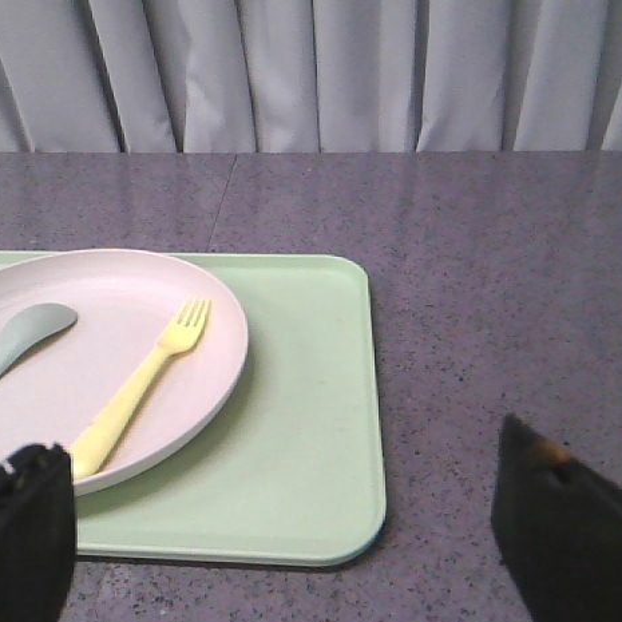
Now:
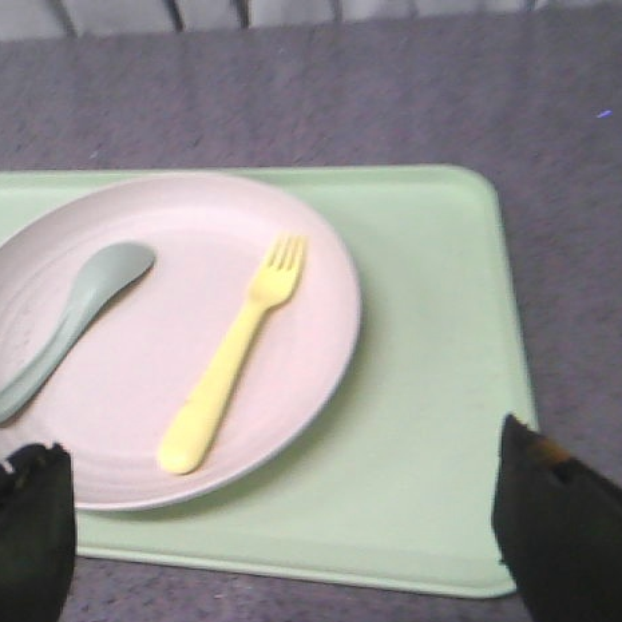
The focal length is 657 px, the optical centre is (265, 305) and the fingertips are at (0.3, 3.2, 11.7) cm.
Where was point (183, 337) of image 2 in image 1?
[95, 377]
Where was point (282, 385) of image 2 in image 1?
[177, 414]
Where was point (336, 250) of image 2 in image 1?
[234, 313]
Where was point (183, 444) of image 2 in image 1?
[83, 456]
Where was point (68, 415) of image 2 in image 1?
out of view
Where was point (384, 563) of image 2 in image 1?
[248, 547]
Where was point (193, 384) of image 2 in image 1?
[98, 410]
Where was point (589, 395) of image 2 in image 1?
[429, 422]
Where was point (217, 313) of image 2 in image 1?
[127, 359]
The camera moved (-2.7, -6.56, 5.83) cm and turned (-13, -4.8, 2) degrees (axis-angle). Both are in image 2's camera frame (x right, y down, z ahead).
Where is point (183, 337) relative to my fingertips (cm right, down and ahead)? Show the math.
Same point in image 1: (95, 377)
Lens distortion: small
Corrected for the turn = (95, 377) rotated by (13, 4.8, -2) degrees = (153, 232)
Disparity in y = 232 - 337 = -105 px
Pixels from centre = 232 - 305 = -73 px
Depth = (focal length * move down - pixels from centre * move ahead) / disparity = (657 * (-6.56) - (-73) * 5.83) / (-105) = (-4309.92 - (-425.59)) / (-105) = -3884.33 / (-105) = 37.0 cm
Right of the camera = (x - centre x) * depth / focal length = (183 - 265) * 37.0 / 657 = -4.6 cm
Down from the camera = (y - centre y) * depth / focal length = (337 - 305) * 37.0 / 657 = 1.8 cm
Offset = (right, down, depth) - fingertips = (-4.6, 1.8, 37.0) - (0.3, 3.2, 11.7) = (-4.9, -1.4, 25.3) cm
Would the fingertips close on that exact spot? no
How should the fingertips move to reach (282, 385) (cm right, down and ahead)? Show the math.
Same point in image 1: (177, 414)
Lens distortion: small
Corrected for the turn = (177, 414) rotated by (13, 4.8, -2) degrees = (235, 266)
Disparity in y = 266 - 385 = -119 px
Pixels from centre = 266 - 305 = -39 px
Depth = (focal length * move down - pixels from centre * move ahead) / disparity = (657 * (-6.56) - (-39) * 5.83) / (-119) = (-4309.92 - (-227.37)) / (-119) = -4082.55 / (-119) = 34.3 cm
Right of the camera = (x - centre x) * depth / focal length = (282 - 265) * 34.3 / 657 = 0.9 cm
Down from the camera = (y - centre y) * depth / focal length = (385 - 305) * 34.3 / 657 = 4.2 cm
Offset = (right, down, depth) - fingertips = (0.9, 4.2, 34.3) - (0.3, 3.2, 11.7) = (0.6, 1.0, 22.6) cm
Would the fingertips close on that exact spot? no
